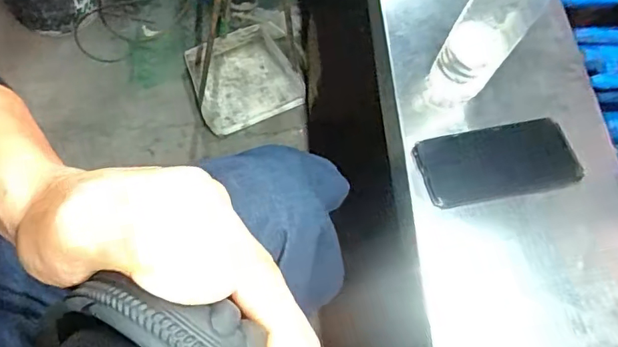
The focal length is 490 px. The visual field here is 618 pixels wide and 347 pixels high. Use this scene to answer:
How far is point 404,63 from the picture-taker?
63.9 cm

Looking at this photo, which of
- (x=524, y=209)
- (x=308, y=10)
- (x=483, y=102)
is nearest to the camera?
(x=524, y=209)

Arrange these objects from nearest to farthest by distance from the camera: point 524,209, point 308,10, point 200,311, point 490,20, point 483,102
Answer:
point 200,311
point 490,20
point 524,209
point 483,102
point 308,10

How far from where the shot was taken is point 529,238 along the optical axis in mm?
553

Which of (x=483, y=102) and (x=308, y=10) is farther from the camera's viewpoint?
(x=308, y=10)

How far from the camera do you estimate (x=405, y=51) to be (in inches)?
25.48

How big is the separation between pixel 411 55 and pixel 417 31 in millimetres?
44

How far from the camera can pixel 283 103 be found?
61.83 inches

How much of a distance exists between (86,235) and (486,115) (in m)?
0.56

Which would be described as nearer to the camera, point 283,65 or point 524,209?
point 524,209

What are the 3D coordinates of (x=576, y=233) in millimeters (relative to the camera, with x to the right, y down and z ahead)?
(272, 64, 562)

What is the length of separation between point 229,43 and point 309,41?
0.28 m

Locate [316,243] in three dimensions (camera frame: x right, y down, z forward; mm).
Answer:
(5, 74, 519)

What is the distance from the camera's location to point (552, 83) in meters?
0.66

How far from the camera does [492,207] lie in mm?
562

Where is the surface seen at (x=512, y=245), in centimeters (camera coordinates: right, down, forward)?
(20.6, 7.6, 54.8)

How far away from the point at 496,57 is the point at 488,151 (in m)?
0.10

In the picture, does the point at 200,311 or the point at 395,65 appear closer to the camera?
the point at 200,311

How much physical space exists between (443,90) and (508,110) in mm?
79

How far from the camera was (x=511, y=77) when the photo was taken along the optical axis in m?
0.65

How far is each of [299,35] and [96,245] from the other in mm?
1494

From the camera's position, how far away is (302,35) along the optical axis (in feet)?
5.07

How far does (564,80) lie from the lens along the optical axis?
659mm
